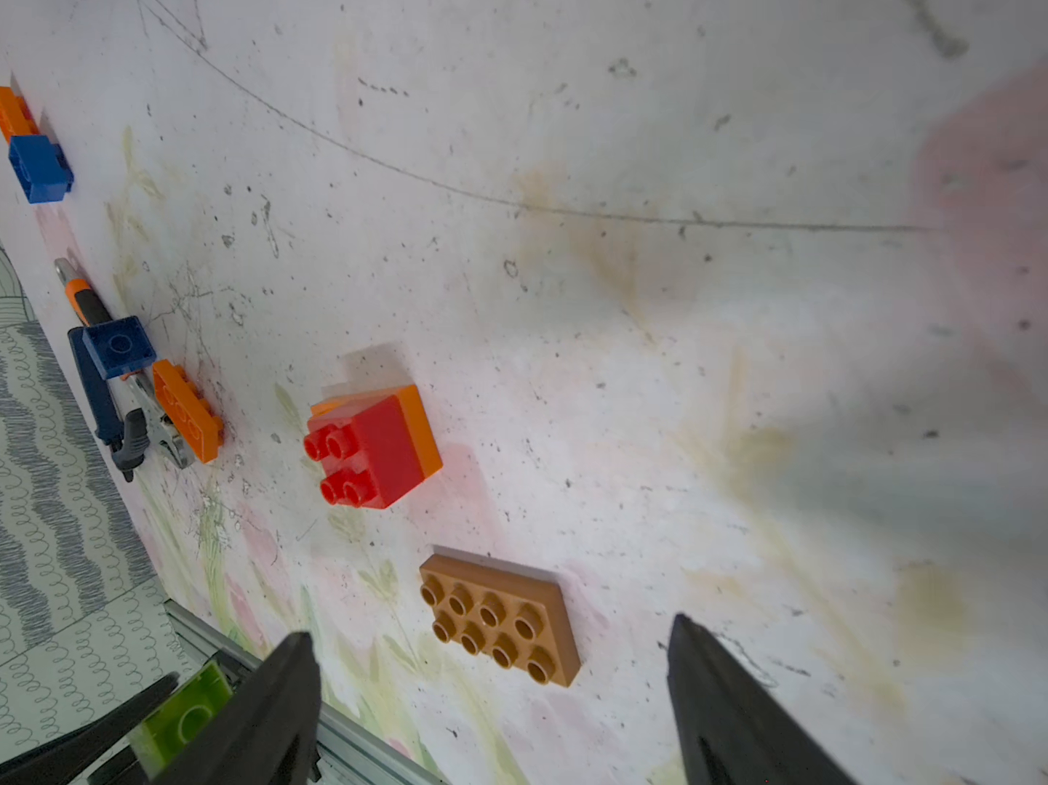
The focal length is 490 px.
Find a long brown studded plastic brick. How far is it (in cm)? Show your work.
Position in the image: (499, 612)
Endpoints: (490, 656), (511, 573)
Apparent size = √((511 − 490)² + (656 − 573)²) = 86 px
Physical size ≈ 3.0 cm
Depth = focal length × physical size ÷ apparent size = 490 × 3.0 ÷ 86 = 17.1 cm
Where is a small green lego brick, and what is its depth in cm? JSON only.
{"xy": [164, 733], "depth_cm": 19.3}
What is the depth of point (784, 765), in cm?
6.2
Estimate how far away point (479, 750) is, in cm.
24.0
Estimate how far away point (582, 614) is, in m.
0.163
